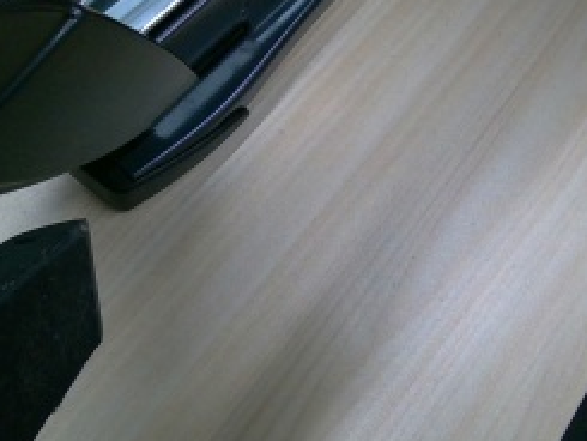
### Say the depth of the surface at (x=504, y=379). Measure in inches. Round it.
6 in

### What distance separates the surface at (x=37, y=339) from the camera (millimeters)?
71 mm

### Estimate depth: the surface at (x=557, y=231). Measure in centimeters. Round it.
18 cm

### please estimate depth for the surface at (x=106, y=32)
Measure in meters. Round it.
0.09 m

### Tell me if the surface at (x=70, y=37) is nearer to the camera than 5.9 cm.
No

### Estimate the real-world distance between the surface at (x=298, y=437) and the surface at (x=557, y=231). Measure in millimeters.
112 mm

